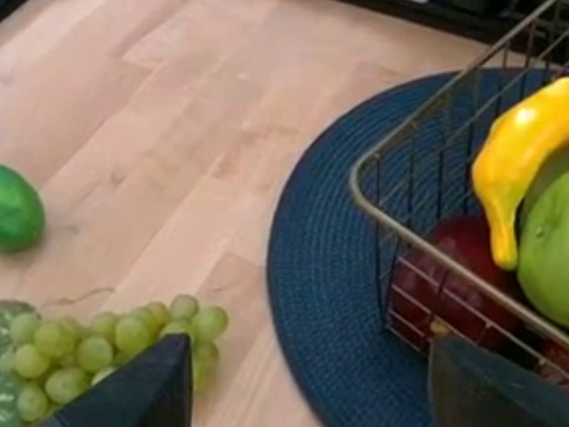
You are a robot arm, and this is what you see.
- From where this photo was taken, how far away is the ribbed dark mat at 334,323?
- 0.375 meters
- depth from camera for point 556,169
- 0.330 meters
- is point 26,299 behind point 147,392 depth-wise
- Yes
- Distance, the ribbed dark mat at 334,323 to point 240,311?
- 0.057 meters
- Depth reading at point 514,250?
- 0.318 meters
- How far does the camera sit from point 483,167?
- 0.333 meters
